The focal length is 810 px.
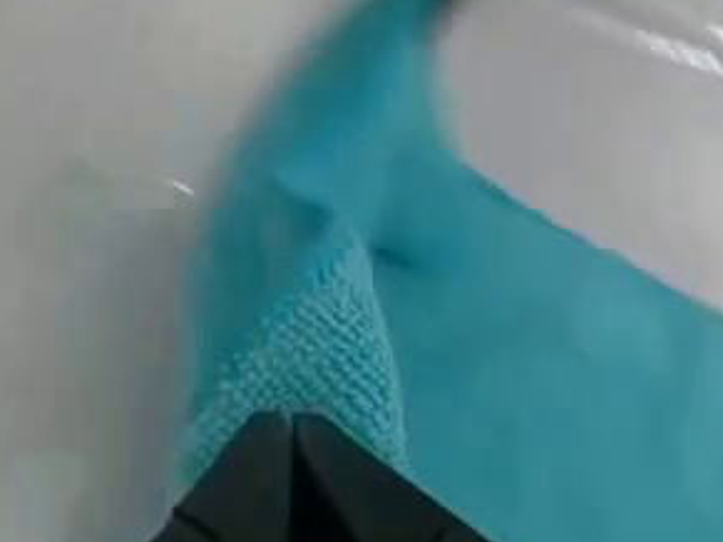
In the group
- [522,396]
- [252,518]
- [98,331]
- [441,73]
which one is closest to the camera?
[252,518]

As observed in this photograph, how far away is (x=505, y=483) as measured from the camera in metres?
0.28

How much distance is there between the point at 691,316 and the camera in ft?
1.20

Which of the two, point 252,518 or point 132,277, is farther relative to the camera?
point 132,277

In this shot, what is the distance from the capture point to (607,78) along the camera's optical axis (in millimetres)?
441

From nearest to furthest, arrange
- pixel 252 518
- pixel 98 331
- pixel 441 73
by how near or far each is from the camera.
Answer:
pixel 252 518 < pixel 98 331 < pixel 441 73

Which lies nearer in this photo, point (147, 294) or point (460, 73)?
point (147, 294)

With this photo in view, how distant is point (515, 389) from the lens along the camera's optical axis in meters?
0.30

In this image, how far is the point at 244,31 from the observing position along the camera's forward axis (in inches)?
13.40

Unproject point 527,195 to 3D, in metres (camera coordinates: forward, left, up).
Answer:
(0.366, -0.069, 0.032)

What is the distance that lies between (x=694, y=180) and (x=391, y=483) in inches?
14.97

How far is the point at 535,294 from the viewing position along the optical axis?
1.091ft

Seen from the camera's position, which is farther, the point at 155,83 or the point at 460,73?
the point at 460,73

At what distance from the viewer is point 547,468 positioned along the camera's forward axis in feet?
0.95

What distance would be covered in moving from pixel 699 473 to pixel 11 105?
28.6cm

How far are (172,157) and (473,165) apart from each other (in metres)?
0.14

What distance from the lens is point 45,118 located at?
27.1 cm

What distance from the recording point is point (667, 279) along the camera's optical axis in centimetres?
37.4

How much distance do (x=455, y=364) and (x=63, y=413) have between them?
141 mm

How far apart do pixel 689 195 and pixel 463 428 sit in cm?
19.9

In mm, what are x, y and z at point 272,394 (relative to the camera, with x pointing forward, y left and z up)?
(133, 15, -21)

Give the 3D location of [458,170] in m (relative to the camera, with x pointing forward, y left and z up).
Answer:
(0.342, -0.037, 0.041)

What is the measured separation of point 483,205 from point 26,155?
0.18m
